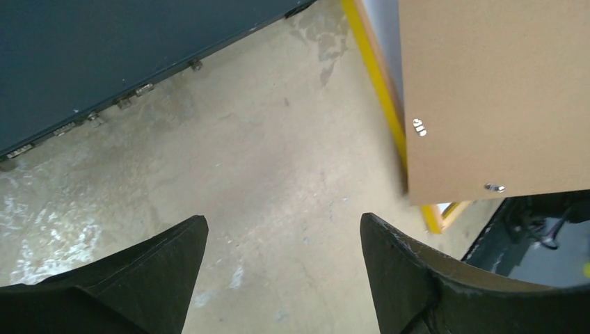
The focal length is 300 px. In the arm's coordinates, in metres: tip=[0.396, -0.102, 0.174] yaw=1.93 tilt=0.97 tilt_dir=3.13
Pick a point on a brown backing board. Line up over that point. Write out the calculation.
Brown backing board: at (497, 53)
Where the gripper would land: (211, 202)
Offset right in the image ~ 0.263 m
Offset up in the image ~ 0.155 m
Image right, in the arm's axes = (cos(yaw), sin(yaw)) = (cos(1.93), sin(1.93)) = (-0.352, 0.936)
Image up, in the arm's axes = (-sin(yaw), cos(yaw)) = (-0.936, -0.352)
Move = offset right * image right + offset up * image up = 0.263 * (-0.352, 0.936) + 0.155 * (-0.936, -0.352) = (-0.238, 0.192) m
New position = tip + move = (0.396, -0.102) + (-0.238, 0.192) = (0.158, 0.090) m
Distance to move = sqrt((-0.238)**2 + 0.192**2) = 0.306 m
Lined up before moving (within 0.02 m)? 0.306 >= 0.02, so no
